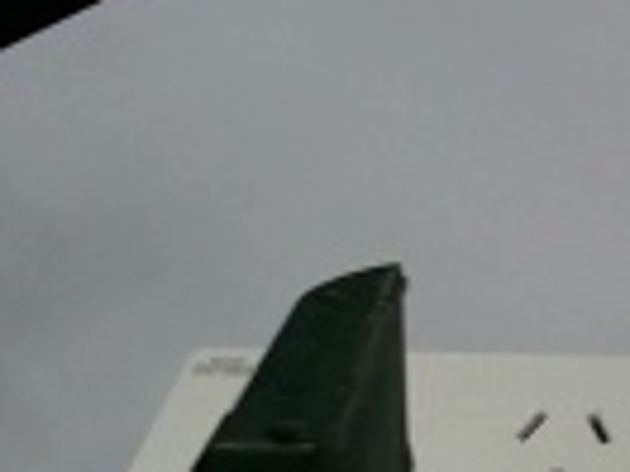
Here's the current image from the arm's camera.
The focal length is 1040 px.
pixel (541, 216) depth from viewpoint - 286 mm
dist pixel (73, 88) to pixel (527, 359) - 258 mm
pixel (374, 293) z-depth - 101 mm
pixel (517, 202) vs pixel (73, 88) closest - pixel (517, 202)
